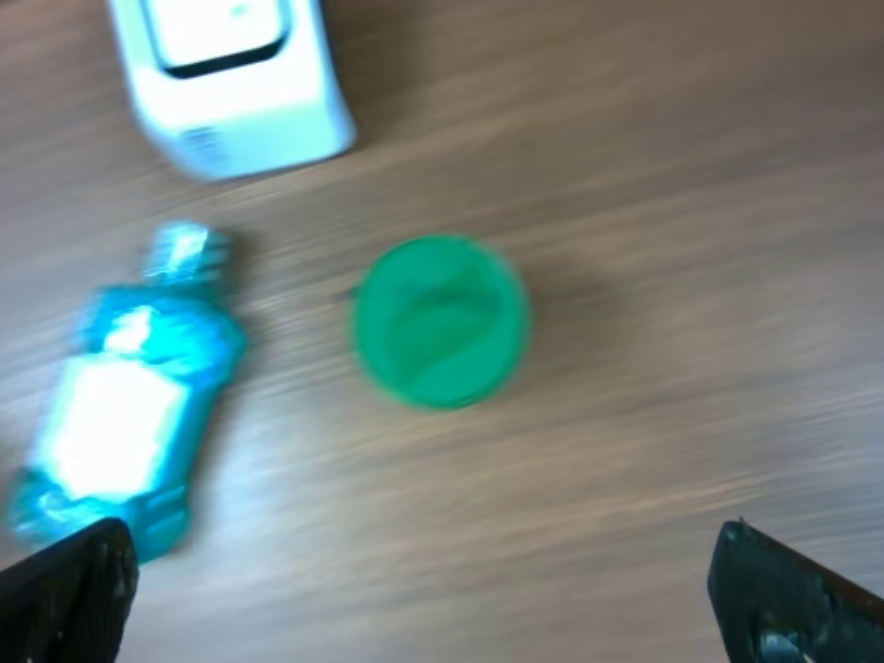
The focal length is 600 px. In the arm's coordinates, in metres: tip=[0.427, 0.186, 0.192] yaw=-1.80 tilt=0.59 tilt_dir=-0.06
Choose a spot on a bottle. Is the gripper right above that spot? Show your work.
Bottle: pixel (148, 374)
Spot straight below the gripper: (472, 464)
Error right in the image ≈ -0.156 m
Error up in the image ≈ 0.042 m
Image right, in the arm's axes = (cos(yaw), sin(yaw)) = (cos(-1.80), sin(-1.80)) = (-0.227, -0.974)
Image up, in the arm's axes = (-sin(yaw), cos(yaw)) = (0.974, -0.227)
Move = error right × image right + error up × image up = -0.156 × (-0.227, -0.974) + 0.042 × (0.974, -0.227) = (0.076, 0.142) m
Target = tip + move = (0.427, 0.186) + (0.076, 0.142) = (0.503, 0.328) m
Distance to move = √(0.076² + 0.142²) = 0.161 m
Lined up (within 0.02 m)? 0.161 ≥ 0.02, so no
